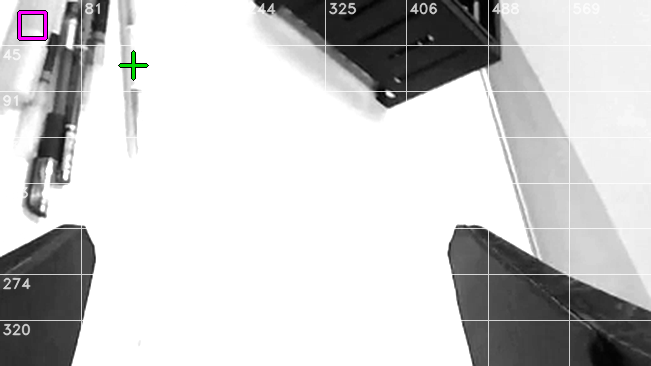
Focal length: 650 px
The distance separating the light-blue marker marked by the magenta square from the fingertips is 30.2 centimeters.
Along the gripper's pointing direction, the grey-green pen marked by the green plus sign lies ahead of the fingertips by 25.4 centimeters.
